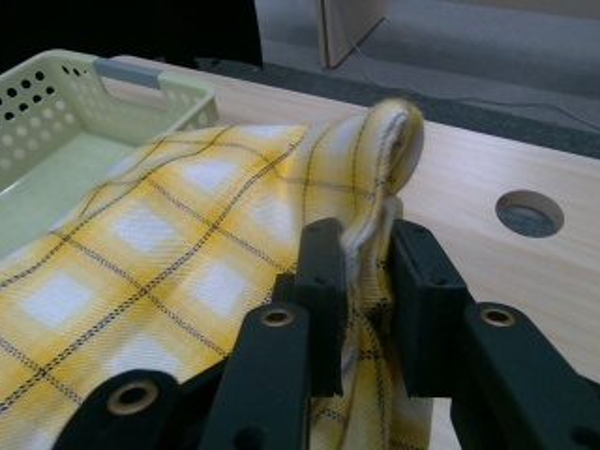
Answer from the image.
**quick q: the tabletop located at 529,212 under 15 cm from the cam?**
No

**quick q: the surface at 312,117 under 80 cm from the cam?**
Yes

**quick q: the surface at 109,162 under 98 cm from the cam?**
Yes

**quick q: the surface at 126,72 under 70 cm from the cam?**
Yes

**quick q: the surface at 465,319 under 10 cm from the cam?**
Yes

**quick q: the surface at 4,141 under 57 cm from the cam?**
Yes

